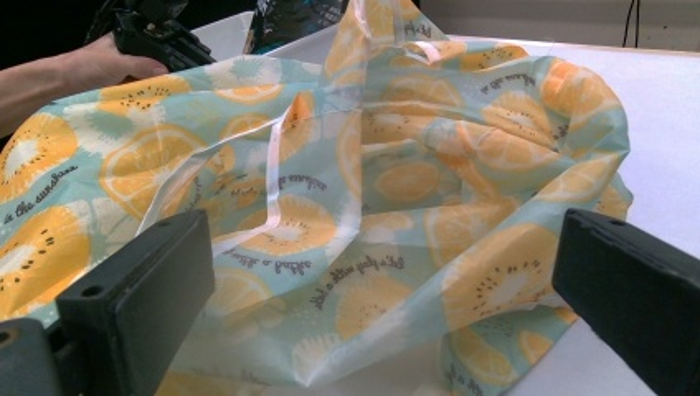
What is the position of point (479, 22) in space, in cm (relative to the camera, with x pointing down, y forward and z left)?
(-73.0, 148.5, -54.2)

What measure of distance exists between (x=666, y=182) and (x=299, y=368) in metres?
0.251

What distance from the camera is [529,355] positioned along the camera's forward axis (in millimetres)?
161

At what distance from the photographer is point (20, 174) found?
13.6 cm

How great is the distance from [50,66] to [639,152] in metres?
0.518

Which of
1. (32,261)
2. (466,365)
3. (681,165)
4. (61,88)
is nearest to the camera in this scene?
(32,261)

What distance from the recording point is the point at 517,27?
142.4cm

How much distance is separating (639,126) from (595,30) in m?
1.298

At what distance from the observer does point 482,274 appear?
0.118 m

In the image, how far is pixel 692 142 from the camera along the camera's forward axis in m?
0.248

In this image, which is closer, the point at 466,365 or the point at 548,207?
the point at 548,207

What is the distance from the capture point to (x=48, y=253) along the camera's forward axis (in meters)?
0.109

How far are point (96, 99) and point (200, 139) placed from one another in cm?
5.2

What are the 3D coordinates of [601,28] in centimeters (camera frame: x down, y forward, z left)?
(-59.2, 124.8, -88.5)

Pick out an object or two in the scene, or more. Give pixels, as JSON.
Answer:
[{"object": "fabric", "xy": [397, 165]}]

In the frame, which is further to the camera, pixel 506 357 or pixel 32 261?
pixel 506 357

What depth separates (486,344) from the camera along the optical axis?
0.166 meters

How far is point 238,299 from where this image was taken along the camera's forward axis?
11.0 cm
